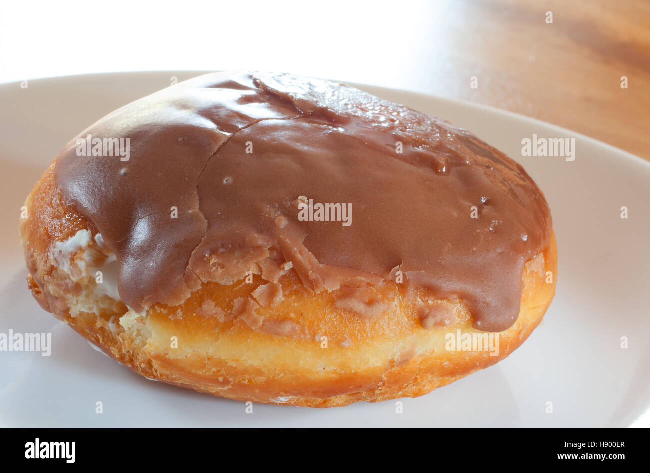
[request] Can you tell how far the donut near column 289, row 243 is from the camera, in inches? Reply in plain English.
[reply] Relative to the camera, the donut near column 289, row 243 sits at a depth of 6.6 in.
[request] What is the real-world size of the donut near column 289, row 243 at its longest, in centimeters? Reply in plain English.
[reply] Taking its longest dimension, the donut near column 289, row 243 measures about 9.2 cm.
